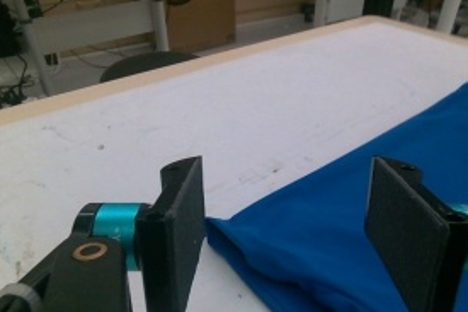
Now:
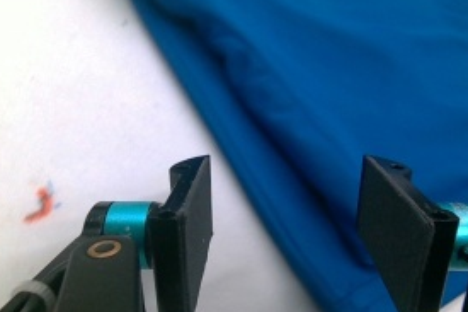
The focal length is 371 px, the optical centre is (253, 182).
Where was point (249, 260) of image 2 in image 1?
out of view
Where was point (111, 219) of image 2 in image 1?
on the gripper
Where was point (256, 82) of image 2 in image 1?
out of view
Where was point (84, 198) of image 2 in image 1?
out of view
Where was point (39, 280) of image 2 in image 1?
on the gripper
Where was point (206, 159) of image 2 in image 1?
on the gripper
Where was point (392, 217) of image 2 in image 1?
on the gripper
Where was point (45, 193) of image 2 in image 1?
out of view
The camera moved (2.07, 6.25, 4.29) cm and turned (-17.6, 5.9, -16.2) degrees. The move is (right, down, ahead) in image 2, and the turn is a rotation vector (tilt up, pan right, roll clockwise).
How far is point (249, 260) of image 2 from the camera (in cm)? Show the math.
In image 1: out of view, so can't triangulate
Estimated depth ≈ 12.4 cm
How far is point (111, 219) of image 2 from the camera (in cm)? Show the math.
In image 1: it moves with the camera, so can't triangulate
Estimated depth ≈ 7.9 cm
